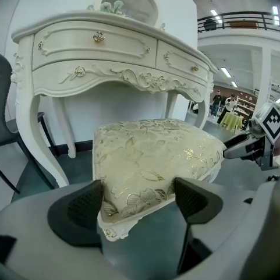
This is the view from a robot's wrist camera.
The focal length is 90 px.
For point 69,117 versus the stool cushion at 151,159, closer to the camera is the stool cushion at 151,159.
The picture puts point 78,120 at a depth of 58cm.
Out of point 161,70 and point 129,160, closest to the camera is point 129,160.
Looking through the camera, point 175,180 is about 10cm away.
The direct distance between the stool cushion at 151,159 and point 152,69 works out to 32cm.
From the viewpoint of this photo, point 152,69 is 27cm away.
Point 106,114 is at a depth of 67cm.
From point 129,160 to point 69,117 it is 69cm.
